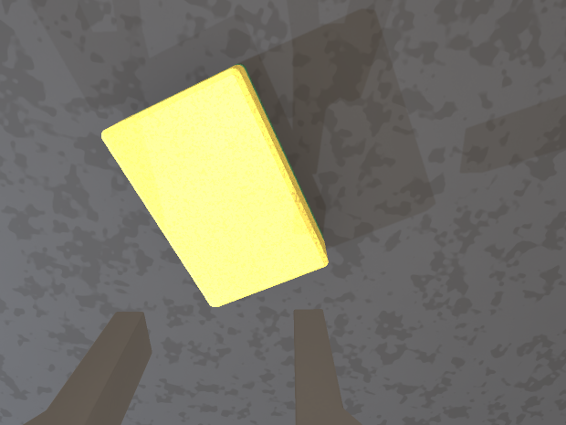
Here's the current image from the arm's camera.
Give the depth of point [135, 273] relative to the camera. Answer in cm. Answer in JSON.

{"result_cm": 20.0}

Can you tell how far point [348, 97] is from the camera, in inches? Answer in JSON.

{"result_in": 6.4}

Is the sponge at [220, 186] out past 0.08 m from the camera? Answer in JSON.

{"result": true}

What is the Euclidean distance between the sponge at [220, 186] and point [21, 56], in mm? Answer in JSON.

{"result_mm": 96}

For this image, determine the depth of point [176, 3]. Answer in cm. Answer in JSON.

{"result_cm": 14.9}

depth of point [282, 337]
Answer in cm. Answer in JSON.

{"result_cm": 21.7}

